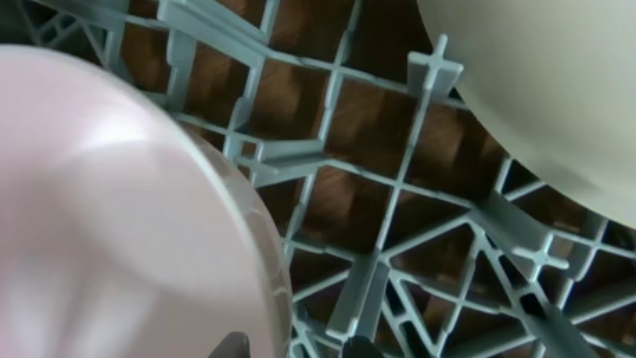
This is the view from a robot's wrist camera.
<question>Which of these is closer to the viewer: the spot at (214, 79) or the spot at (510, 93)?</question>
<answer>the spot at (510, 93)</answer>
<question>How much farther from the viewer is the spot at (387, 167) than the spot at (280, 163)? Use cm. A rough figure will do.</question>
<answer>3 cm</answer>
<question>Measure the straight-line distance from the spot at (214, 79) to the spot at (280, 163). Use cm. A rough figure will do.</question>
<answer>7 cm</answer>
